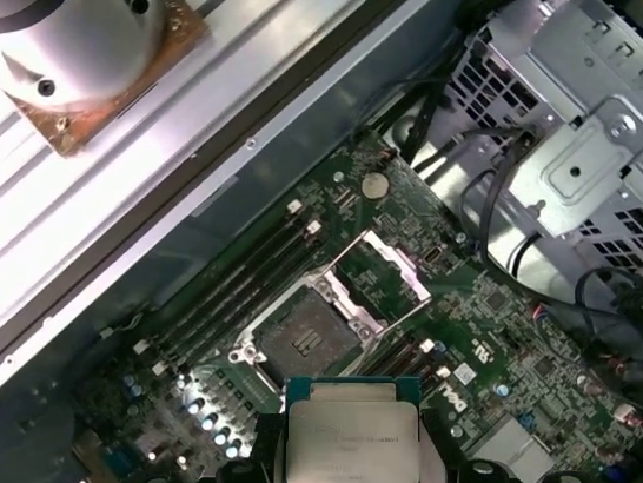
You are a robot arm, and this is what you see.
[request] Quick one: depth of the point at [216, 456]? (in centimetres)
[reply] 33.5cm
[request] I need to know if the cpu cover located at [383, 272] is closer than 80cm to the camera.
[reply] yes
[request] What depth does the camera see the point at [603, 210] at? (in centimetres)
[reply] 30.3cm
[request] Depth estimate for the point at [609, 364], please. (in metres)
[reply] 0.328m
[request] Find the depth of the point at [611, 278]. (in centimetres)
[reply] 35.6cm
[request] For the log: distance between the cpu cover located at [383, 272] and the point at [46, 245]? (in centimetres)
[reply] 26.6cm
